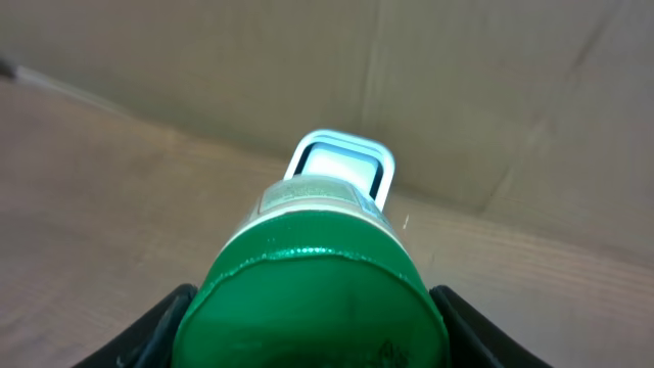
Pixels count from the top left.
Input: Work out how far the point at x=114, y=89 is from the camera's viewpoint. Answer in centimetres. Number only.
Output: 44.5
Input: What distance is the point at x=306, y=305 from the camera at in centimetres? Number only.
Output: 6.9
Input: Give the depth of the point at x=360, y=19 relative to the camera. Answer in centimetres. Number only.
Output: 25.3
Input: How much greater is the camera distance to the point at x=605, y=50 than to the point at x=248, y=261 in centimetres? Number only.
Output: 14.1
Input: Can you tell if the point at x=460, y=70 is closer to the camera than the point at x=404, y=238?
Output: Yep.
